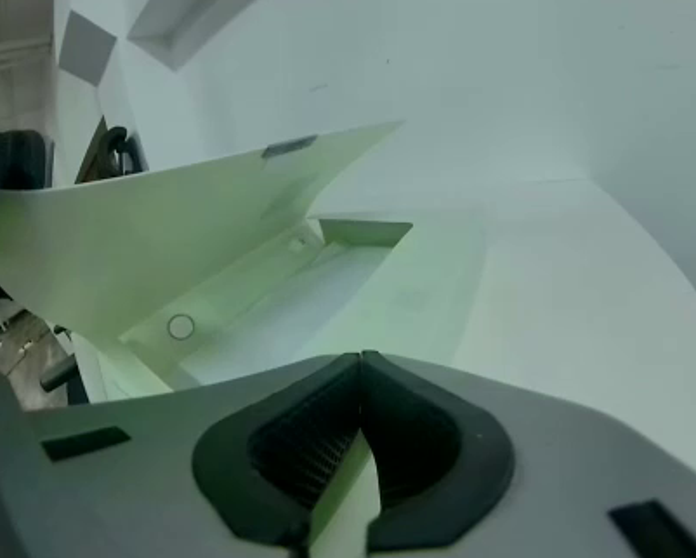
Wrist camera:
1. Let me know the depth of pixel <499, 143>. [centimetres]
39.2 cm
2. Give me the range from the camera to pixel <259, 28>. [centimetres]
45.1 cm
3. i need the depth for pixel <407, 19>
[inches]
12.9 in
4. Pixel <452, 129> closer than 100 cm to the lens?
yes
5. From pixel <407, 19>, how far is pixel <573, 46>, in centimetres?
30.0 cm
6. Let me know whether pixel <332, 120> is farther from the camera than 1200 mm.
no
